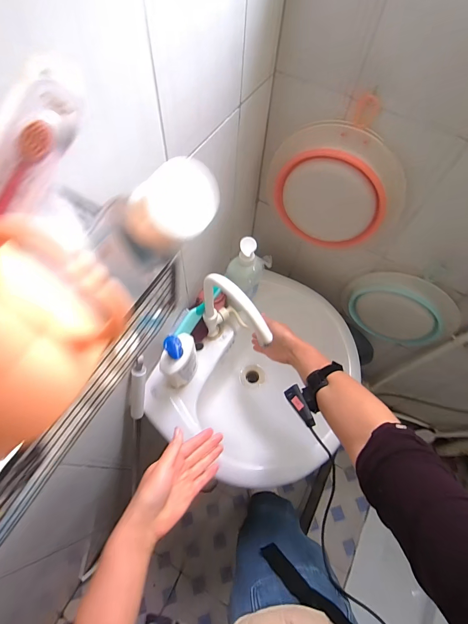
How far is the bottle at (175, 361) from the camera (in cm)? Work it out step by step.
Opposite edges: (178, 334), (178, 388)
Physical span ~ 11.3 cm
Apparent span = 388 - 334 = 54 px
Focal length ~ 320 px
Distance from the camera = focal length * physical span / apparent span = 320 * 11.3 / 54 = 67.0 cm
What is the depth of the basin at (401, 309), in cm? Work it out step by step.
Opposite edges: (344, 291), (458, 328)
Physical span ~ 33.0 cm
Apparent span = sqrt((458 - 344)**2 + (328 - 291)**2) = 120 px
Distance from the camera = focal length * physical span / apparent span = 320 * 33.0 / 120 = 88.0 cm
